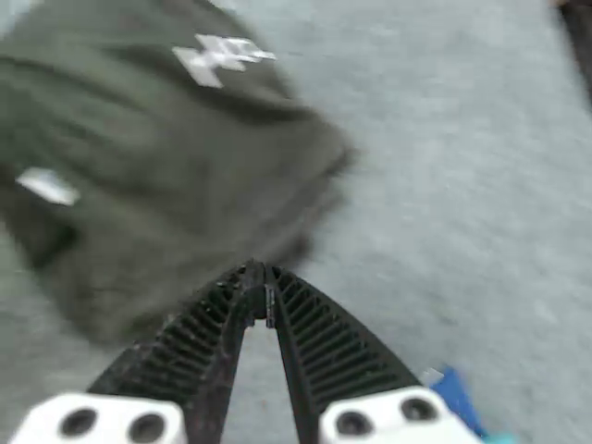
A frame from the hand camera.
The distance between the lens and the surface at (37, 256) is 9.1 in.
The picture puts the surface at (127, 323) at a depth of 9.4 in.
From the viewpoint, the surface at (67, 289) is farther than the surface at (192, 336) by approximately 5.4 in.
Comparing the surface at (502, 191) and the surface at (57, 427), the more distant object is the surface at (502, 191).
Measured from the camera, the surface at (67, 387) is 9.4 in away.
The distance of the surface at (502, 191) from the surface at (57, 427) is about 11.5 in.
